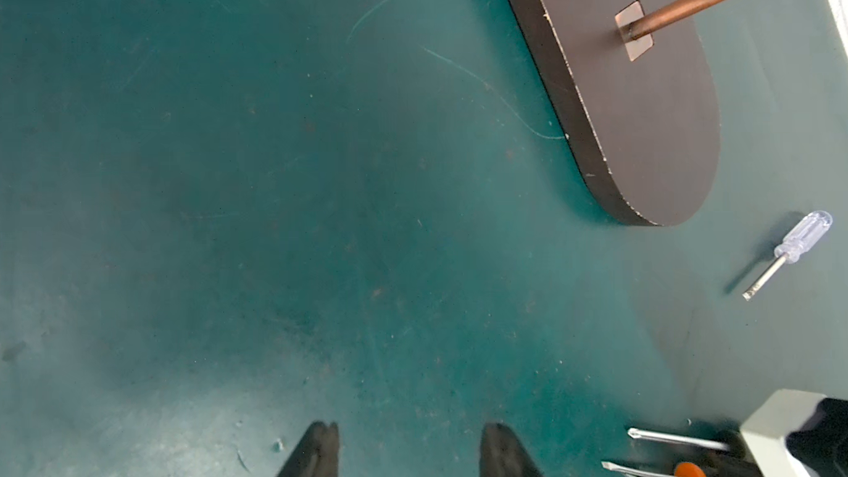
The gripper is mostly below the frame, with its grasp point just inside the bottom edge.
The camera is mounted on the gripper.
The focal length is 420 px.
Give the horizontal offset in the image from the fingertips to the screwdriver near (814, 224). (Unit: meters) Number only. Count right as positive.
0.340

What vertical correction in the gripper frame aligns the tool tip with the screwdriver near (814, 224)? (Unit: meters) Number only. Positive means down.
0.075

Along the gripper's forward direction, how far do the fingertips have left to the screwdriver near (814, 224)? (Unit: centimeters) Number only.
24.6

